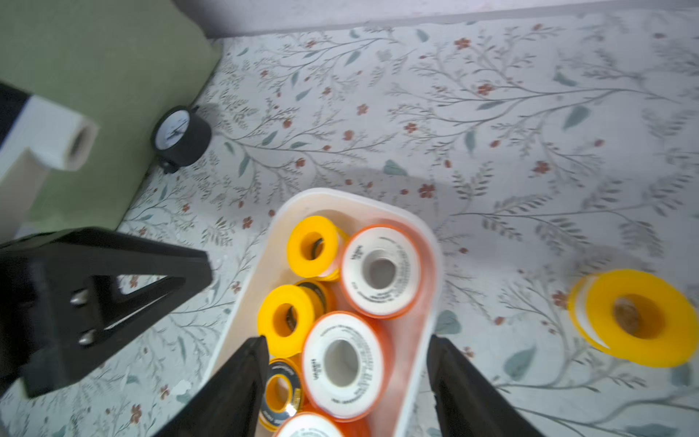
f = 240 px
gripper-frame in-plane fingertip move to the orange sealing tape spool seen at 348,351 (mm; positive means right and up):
[1, -103]
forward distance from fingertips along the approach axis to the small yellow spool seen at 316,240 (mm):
161
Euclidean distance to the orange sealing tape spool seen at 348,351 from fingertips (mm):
128
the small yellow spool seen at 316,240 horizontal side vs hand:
left
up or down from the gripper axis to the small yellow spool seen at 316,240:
down
